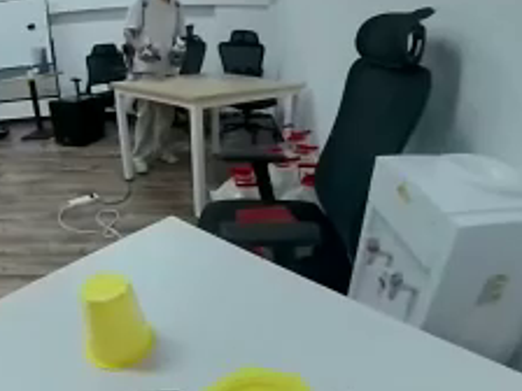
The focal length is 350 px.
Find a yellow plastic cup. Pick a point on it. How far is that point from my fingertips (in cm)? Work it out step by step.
Where the fingertips would meet: at (237, 387), depth ≈ 10.7 cm
Yellow plastic cup: at (120, 338), depth ≈ 31.1 cm
Ahead = object depth - fingertip depth = 31.1 - 10.7 = 20.4 cm
Right of the fingertips ≈ -12.5 cm
Down from the fingertips ≈ 5.8 cm
Total distance = √(ahead² + right² + down²) = √(20.4² + (-12.5)² + 5.8²) = 24.6 cm
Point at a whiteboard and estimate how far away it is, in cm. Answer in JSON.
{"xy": [12, 26], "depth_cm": 365.7}
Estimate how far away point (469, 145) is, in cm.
80.7
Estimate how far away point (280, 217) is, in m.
1.169
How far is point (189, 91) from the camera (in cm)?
199.5
